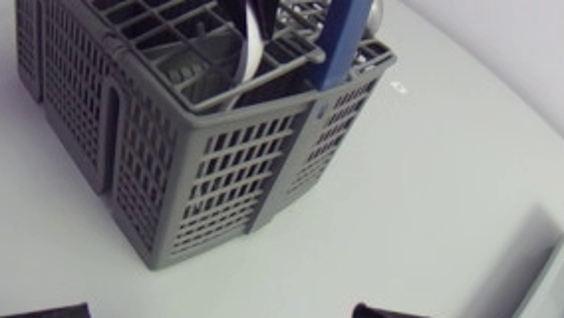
From where the picture was taken, pixel [414, 28] is about 65 centimeters away.
Measured from the camera, pixel [541, 285] is 27 centimeters away.
Given pixel [102, 249] and pixel [563, 301], the farther one from the lens is pixel [563, 301].
Pixel [217, 104] and pixel [195, 239] differ in depth, and the closer of them is pixel [217, 104].
From where the picture was taken, pixel [513, 140] is about 52 centimeters away.
